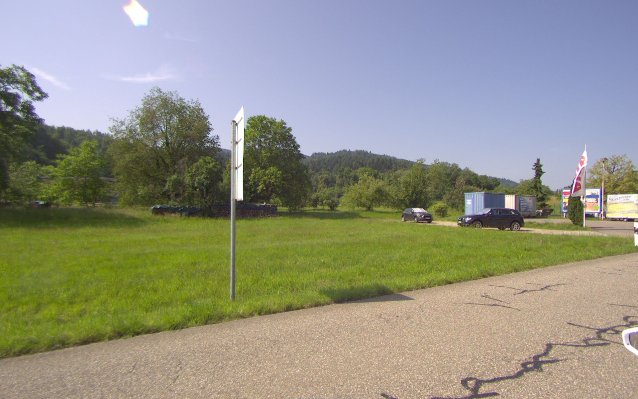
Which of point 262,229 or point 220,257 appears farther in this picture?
point 262,229

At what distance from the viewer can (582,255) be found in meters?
10.1

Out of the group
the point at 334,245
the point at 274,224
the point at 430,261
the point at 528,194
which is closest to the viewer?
the point at 430,261

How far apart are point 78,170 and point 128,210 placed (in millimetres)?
13061

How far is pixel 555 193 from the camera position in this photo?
4112cm

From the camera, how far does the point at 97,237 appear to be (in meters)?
15.7

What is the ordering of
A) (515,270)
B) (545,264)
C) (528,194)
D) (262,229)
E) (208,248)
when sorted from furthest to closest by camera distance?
(528,194) → (262,229) → (208,248) → (545,264) → (515,270)

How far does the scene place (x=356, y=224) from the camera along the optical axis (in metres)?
25.1

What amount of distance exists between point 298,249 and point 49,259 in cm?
730

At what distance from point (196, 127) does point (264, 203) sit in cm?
1241

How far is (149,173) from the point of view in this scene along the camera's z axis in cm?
4497

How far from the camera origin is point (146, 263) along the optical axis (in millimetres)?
8856

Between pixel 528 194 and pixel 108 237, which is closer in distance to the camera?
pixel 108 237

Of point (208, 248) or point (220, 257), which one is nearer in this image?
point (220, 257)

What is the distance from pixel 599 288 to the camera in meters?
6.14

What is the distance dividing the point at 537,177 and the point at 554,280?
50.4m

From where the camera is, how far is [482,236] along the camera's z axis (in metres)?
16.7

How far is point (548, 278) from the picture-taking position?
23.6 ft

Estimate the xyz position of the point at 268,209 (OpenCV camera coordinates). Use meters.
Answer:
(-6.19, 0.82, 38.34)

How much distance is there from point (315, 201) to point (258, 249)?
186ft

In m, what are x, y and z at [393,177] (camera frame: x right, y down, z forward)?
(12.66, -4.17, 57.29)

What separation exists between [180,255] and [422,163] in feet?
181

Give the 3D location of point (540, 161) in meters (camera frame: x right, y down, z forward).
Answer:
(32.94, -5.90, 49.24)
